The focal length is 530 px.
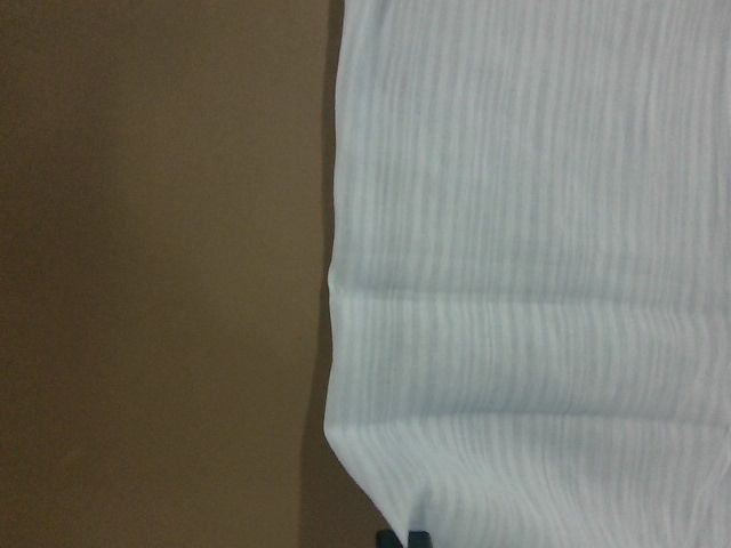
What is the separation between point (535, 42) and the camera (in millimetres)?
191

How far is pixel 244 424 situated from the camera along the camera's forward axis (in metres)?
0.183

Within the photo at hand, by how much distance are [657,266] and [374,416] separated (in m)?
0.116

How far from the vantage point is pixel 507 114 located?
190 mm

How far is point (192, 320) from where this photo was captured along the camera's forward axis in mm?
181

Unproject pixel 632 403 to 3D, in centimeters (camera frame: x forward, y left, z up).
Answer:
(19.2, -9.6, -4.6)

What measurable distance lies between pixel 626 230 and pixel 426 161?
77 mm

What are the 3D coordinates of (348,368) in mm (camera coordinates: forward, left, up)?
(180, 6, -31)

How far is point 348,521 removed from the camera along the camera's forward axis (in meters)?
0.185

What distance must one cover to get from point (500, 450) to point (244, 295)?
104 millimetres

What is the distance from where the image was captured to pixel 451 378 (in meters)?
0.183

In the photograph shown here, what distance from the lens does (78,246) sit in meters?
0.178

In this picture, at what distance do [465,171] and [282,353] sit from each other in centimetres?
9.0

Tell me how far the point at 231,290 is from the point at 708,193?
17.7 centimetres

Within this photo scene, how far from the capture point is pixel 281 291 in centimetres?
18.4

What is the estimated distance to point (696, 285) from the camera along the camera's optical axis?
195mm

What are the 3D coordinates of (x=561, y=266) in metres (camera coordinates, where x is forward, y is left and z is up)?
(0.191, -0.070, 0.004)

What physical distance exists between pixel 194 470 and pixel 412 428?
76mm
